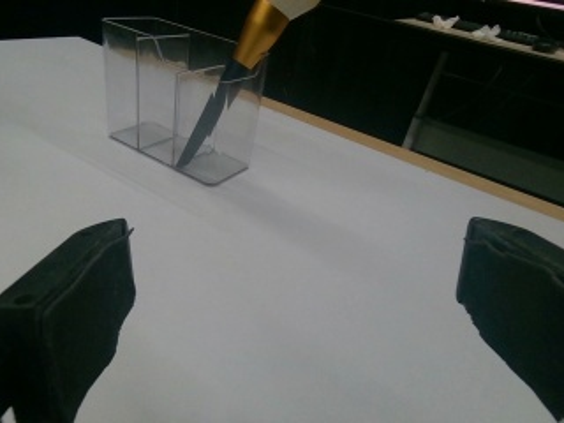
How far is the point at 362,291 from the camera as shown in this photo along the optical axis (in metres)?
0.247

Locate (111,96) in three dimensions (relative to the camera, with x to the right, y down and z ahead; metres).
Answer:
(-0.149, -0.101, 0.326)

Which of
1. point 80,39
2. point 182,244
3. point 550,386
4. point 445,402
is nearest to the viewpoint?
point 550,386

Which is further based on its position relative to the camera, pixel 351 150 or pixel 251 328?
pixel 351 150

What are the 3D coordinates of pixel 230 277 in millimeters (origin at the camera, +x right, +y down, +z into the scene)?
(-32, 40, 231)

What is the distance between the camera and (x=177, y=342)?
18.5 cm

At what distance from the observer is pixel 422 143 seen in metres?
1.736

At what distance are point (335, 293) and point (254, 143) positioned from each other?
214 millimetres

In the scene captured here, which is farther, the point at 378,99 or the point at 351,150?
the point at 378,99

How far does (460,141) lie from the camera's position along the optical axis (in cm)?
166.9

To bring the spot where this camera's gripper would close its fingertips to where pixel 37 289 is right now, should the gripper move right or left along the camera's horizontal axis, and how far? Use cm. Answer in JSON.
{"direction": "left", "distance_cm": 4.3}

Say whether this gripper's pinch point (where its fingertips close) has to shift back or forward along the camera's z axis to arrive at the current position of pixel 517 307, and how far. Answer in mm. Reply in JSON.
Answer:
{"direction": "back", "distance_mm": 36}

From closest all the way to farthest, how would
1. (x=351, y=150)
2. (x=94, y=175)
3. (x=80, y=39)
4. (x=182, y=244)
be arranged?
(x=182, y=244) → (x=94, y=175) → (x=351, y=150) → (x=80, y=39)

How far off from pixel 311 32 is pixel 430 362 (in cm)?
155.6

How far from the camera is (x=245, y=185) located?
1.069ft

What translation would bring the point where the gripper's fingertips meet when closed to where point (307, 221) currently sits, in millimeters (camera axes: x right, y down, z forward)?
(17, 1, 188)

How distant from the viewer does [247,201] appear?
307 mm

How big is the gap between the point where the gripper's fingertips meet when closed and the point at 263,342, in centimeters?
10.4

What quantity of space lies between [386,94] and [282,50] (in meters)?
0.473

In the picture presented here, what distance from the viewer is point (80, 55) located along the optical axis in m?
0.541

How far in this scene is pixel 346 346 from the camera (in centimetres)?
20.7

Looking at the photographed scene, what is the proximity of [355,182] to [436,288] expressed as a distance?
14.0 cm

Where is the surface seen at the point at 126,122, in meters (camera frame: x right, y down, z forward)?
(-0.138, -0.079, 0.330)

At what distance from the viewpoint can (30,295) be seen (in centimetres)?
6.0

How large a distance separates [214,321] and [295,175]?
0.626 feet

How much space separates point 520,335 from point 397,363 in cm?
14.1

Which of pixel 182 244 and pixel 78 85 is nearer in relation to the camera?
pixel 182 244
